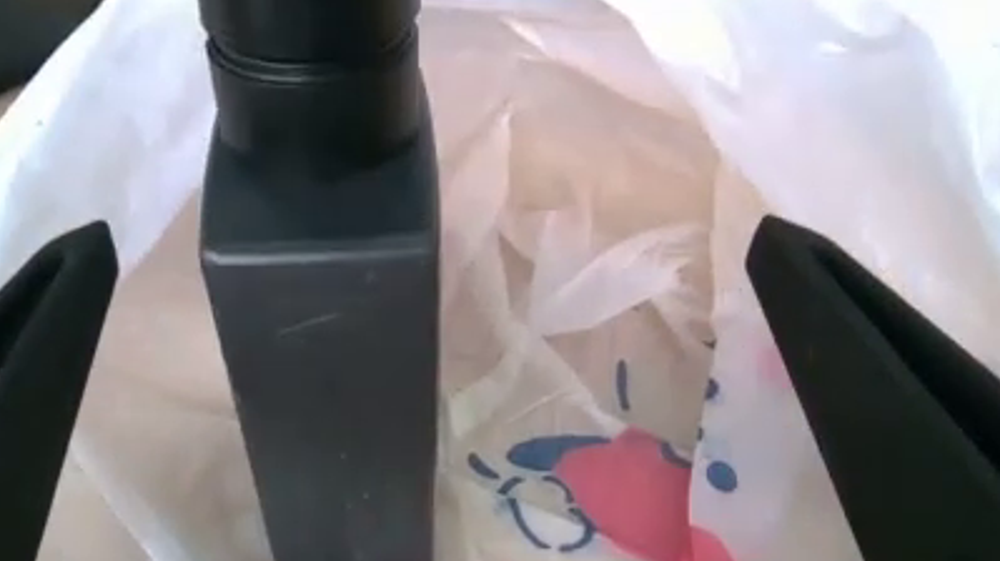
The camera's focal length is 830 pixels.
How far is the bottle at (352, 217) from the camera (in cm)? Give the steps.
Real span: about 3.2 cm
Opposite edges: (202, 225), (437, 214)
Span in pixels = sqrt((437 - 202)^2 + (225 - 214)^2) = 235 px
Distance from the camera = focal length * real span / span in pixels = 830 * 3.2 / 235 = 11.3 cm
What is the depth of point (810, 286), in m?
0.100
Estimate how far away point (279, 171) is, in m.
0.112
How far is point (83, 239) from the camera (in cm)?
11.2
